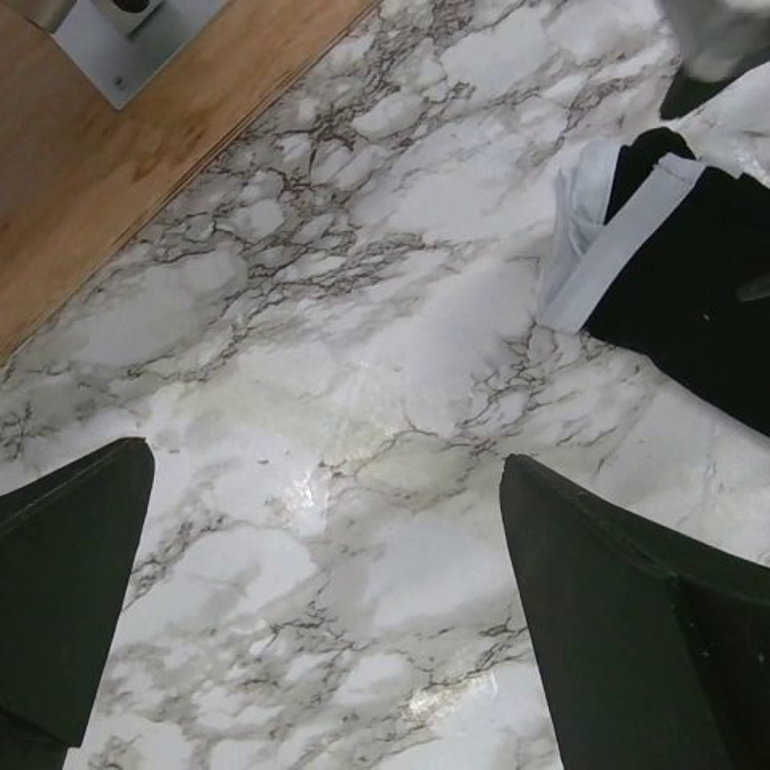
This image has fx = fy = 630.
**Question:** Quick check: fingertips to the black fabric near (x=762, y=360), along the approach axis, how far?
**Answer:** 11.7 centimetres

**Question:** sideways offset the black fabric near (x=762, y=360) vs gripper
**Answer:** 20.6 centimetres right

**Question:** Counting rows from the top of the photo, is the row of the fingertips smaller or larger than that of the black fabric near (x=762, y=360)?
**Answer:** larger

